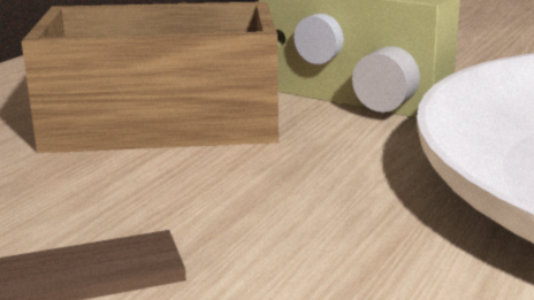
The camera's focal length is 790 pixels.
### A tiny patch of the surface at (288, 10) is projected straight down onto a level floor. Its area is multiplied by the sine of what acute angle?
about 0°

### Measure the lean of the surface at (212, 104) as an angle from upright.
about 0°

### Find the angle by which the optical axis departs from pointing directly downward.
about 67°

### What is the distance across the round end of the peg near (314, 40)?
about 2.1 cm

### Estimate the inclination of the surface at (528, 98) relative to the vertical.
about 62°

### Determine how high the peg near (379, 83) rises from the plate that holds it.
about 1.4 cm

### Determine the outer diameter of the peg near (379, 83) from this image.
about 2.5 cm

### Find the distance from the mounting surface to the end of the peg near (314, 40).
about 0.7 cm

